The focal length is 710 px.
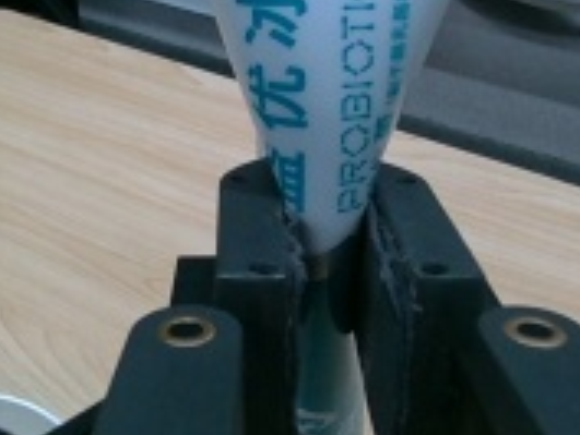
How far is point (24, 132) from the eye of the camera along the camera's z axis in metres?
0.45

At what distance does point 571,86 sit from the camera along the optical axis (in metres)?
1.60

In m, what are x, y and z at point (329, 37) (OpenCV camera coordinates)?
(0.004, -0.018, 0.072)

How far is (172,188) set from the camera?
0.42m

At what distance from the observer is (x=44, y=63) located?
1.676 feet

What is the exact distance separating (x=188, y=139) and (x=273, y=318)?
0.39m

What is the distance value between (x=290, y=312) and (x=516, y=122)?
4.948ft

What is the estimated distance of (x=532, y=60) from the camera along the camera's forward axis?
167.7 centimetres

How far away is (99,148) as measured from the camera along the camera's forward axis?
0.44m

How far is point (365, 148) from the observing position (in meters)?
0.08

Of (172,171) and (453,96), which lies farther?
(453,96)

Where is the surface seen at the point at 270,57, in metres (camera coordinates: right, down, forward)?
(-0.002, -0.017, 0.075)

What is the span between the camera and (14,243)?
37.9cm

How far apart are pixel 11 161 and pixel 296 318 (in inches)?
15.27

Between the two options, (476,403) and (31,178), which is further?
(31,178)

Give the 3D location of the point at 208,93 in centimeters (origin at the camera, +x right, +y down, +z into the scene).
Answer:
(-5.8, -8.7, 49.3)

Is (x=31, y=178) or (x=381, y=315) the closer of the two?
(x=381, y=315)

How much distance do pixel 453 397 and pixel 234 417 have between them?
3.0 cm

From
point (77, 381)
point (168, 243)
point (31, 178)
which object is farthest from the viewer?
point (31, 178)

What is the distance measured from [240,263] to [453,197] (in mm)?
360

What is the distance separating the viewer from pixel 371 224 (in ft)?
0.30

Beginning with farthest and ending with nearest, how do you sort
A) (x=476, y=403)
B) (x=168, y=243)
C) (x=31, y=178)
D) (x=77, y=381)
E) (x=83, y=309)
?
1. (x=31, y=178)
2. (x=168, y=243)
3. (x=83, y=309)
4. (x=77, y=381)
5. (x=476, y=403)

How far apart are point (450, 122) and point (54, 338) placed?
1.26m
